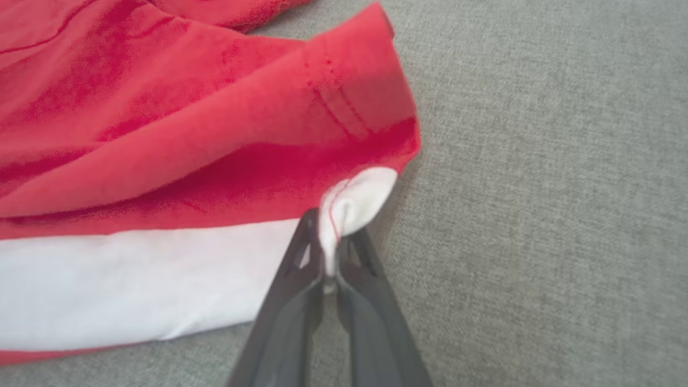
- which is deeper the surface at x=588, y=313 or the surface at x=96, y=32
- The surface at x=96, y=32.
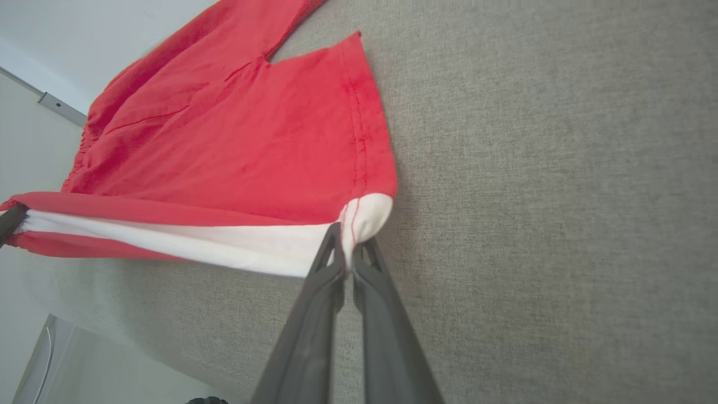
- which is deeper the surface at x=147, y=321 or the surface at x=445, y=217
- The surface at x=147, y=321.
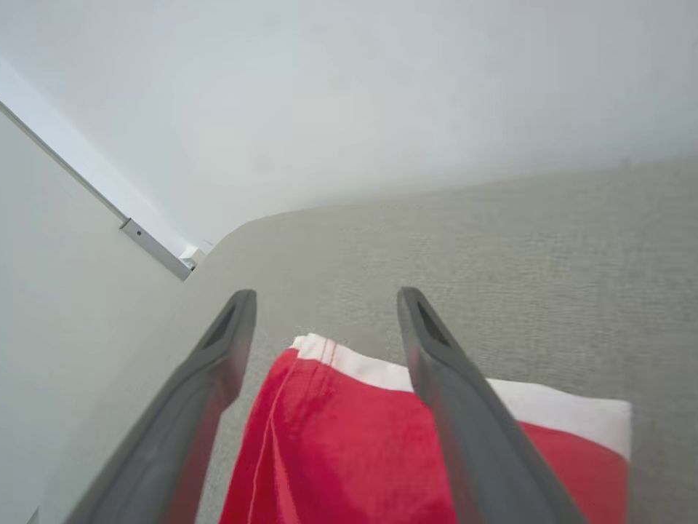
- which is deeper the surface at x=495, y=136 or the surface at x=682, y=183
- The surface at x=495, y=136.
